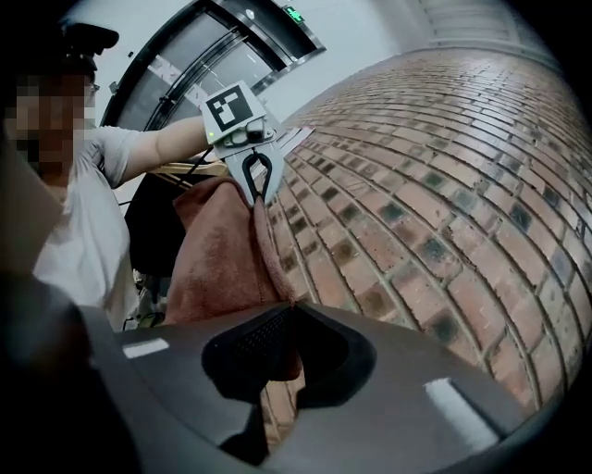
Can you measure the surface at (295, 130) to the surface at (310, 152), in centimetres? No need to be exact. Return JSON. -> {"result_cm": 59}
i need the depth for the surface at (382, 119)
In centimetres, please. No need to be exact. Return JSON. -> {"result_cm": 39}
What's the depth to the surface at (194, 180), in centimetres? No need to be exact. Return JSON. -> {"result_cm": 43}
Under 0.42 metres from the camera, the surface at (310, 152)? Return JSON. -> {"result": false}
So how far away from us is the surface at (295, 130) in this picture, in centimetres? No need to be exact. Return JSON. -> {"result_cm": 97}
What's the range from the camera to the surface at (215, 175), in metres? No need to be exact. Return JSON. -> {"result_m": 0.43}
